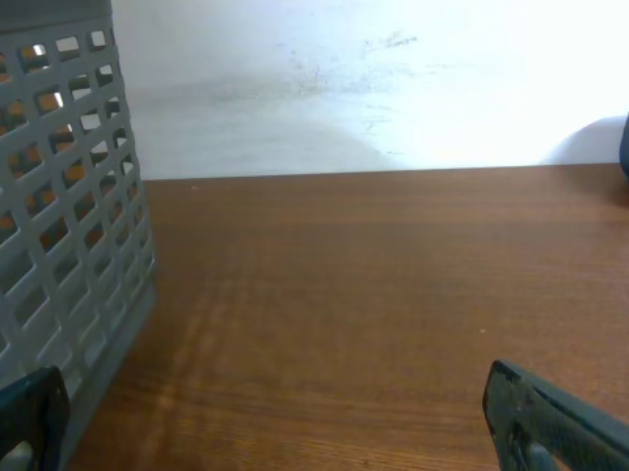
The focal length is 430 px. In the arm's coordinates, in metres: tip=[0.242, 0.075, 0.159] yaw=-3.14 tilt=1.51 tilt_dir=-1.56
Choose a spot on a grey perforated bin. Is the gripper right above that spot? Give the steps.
Grey perforated bin: at (8, 259)
Going straight down, the gripper lands: below the picture
Offset right in the picture ≈ -0.136 m
Offset up in the picture ≈ 0.107 m
Picture right, in the arm's axes = (cos(yaw), sin(yaw)) = (cos(-3.14), sin(-3.14)) = (-1.000, -0.002)
Picture up, in the arm's axes = (-sin(yaw), cos(yaw)) = (0.002, -1.000)
Move = offset right · picture right + offset up · picture up = -0.136 · (-1.000, -0.002) + 0.107 · (0.002, -1.000) = (0.136, -0.107) m
New position = tip + move = (0.242, 0.075) + (0.136, -0.107) = (0.378, -0.032) m
Distance to move = √(0.136² + (-0.107)²) = 0.173 m
Lined up (within 0.02 m)? 0.173 ≥ 0.02, so no
